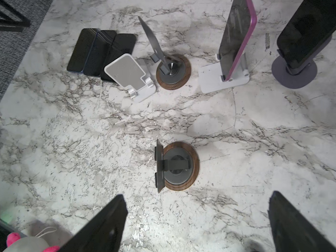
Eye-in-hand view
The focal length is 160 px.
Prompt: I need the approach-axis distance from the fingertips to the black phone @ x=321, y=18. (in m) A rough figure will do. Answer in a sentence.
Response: Counting only the direction the gripper points, the black phone @ x=321, y=18 is ahead of the jaw tips by 0.20 m.

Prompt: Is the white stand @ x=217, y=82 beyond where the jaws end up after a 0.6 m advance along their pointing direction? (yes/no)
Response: No

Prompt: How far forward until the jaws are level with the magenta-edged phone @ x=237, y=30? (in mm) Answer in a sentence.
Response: Along the gripper's pointing direction, the magenta-edged phone @ x=237, y=30 lies ahead of the fingertips by 205 mm.

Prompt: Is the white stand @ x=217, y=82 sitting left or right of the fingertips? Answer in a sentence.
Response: To reach the white stand @ x=217, y=82, the hand has to go right.

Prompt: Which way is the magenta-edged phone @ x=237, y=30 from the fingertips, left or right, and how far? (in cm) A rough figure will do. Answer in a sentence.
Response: The sideways correction needed to align the end effector with the magenta-edged phone @ x=237, y=30 is 7 cm right.

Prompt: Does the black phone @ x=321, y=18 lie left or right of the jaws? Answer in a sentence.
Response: The lateral correction needed for the black phone @ x=321, y=18 is to the right.

